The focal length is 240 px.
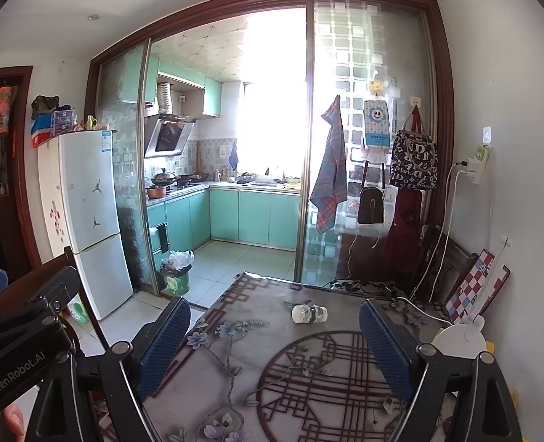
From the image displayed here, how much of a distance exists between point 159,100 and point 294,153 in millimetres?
1851

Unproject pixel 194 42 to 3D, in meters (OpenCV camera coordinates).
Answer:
(-0.703, -1.656, 1.612)

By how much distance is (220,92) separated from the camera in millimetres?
3089

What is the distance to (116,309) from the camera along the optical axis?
156.8cm

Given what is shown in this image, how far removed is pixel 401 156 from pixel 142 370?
109.0cm

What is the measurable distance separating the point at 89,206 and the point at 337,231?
65.39 inches

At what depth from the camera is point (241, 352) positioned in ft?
1.664

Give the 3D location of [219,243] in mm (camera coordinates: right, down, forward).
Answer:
(-678, 293, 2999)

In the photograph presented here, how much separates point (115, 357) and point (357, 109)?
126.0 centimetres

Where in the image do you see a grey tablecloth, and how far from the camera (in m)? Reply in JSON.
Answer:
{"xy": [302, 378], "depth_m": 0.436}

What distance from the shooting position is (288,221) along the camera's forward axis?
9.133 ft

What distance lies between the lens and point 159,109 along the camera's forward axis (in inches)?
88.98

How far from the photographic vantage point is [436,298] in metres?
0.789

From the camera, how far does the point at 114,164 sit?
163.8 centimetres

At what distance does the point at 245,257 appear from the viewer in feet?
8.759

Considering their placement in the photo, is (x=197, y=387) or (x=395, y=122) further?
(x=395, y=122)

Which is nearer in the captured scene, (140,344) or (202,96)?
(140,344)

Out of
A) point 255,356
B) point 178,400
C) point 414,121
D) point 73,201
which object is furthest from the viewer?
point 73,201
